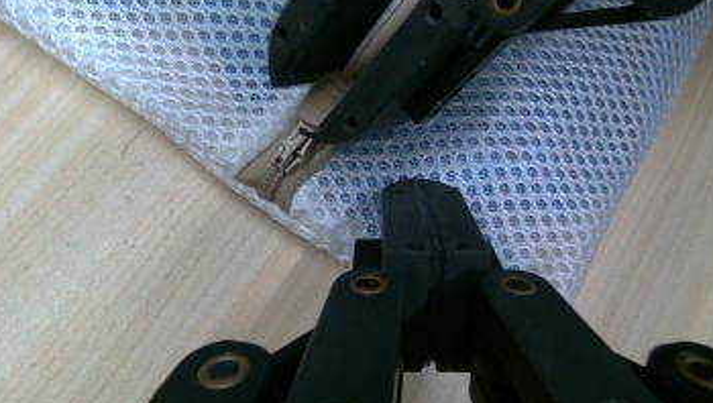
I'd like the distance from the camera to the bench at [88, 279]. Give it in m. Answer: 0.105 m
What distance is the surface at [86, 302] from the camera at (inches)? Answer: 4.1 in
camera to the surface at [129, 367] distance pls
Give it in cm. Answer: 10.1 cm
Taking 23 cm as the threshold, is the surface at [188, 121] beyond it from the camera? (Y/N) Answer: N
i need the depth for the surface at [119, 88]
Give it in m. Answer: 0.113 m
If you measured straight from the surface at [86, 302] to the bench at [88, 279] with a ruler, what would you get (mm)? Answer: 5 mm
